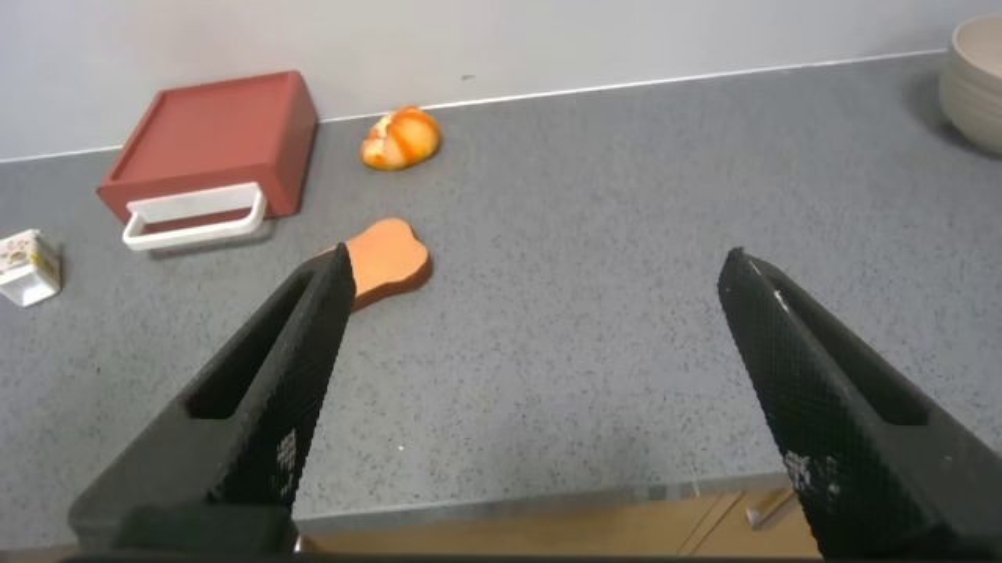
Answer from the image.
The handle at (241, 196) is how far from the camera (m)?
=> 0.571 meters from the camera.
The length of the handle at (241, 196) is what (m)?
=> It's 0.156 meters long.
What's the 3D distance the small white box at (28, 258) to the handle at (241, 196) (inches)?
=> Just about 9.1 inches.
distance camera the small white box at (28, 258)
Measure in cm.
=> Roughly 54.3 centimeters.
